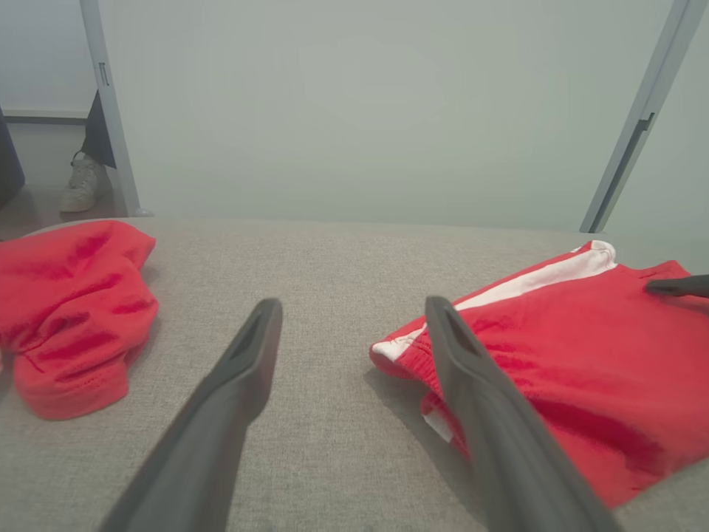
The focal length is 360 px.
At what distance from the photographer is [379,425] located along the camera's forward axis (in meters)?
0.195

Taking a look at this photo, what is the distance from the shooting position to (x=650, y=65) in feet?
2.110

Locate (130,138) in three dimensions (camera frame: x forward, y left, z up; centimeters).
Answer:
(65.8, 40.2, 22.9)

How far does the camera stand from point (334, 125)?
669 mm

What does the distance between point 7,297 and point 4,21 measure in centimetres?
307.6

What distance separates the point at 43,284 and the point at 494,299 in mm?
304

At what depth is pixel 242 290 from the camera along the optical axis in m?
0.292

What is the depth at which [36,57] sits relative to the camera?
2.218m

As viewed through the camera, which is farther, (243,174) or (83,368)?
(243,174)

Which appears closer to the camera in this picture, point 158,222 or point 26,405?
point 26,405

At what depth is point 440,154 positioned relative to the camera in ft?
2.322

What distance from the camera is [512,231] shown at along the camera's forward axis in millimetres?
459

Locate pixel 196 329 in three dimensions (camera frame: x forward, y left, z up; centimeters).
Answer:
(24.9, 10.9, -4.4)

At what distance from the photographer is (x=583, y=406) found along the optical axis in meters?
0.171

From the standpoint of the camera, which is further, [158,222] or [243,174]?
[243,174]

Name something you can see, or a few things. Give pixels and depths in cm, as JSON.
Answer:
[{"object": "waistband", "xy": [396, 347], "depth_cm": 19.7}]

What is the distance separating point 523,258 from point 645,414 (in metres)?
0.226

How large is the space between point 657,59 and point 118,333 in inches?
35.79
